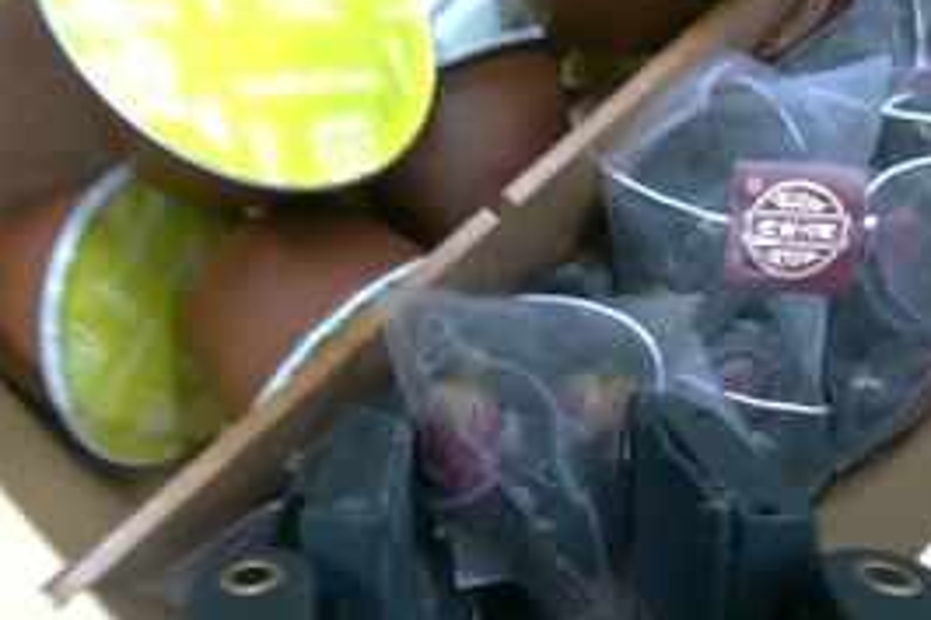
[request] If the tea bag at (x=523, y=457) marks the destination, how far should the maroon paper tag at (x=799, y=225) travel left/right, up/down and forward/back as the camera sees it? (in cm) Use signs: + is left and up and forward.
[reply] 4.6, -3.4, -3.1
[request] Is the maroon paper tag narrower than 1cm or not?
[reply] no
